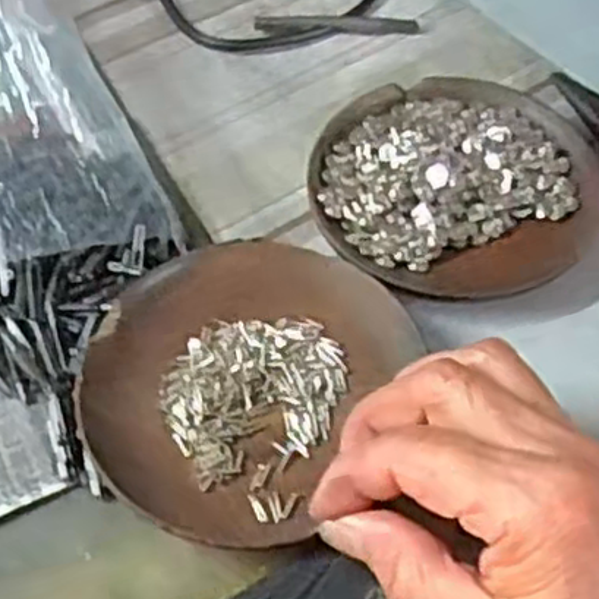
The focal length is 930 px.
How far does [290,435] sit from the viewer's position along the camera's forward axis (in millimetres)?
311

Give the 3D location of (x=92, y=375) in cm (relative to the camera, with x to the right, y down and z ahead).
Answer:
(-7.0, 2.5, 31.6)

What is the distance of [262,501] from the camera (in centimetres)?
29.4

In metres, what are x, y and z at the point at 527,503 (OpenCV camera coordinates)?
(0.055, 0.049, 0.228)

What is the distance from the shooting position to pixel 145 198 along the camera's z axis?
376 mm

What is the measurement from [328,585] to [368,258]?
0.123 meters

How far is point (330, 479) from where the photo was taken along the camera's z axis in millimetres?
269

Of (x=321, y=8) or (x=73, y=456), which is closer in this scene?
(x=73, y=456)

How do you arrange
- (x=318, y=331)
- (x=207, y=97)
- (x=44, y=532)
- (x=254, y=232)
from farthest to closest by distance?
(x=207, y=97) > (x=254, y=232) > (x=318, y=331) > (x=44, y=532)

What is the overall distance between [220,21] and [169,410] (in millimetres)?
227

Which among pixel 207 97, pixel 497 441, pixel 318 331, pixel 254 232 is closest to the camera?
pixel 497 441

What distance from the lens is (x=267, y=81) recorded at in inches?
16.88

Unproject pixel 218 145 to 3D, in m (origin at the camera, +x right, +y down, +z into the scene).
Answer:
(-0.036, -0.068, 0.406)

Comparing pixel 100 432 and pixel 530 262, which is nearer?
pixel 100 432

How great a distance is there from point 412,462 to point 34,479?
0.132 metres

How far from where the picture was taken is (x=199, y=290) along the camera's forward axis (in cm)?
34.2

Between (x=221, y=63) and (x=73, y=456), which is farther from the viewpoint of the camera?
(x=221, y=63)

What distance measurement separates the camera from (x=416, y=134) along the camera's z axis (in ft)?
1.254

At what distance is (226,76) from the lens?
1.413 feet

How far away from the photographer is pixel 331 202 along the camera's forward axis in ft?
1.195

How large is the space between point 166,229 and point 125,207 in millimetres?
19

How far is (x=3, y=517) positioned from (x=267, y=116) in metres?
0.205

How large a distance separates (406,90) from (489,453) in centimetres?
20.8
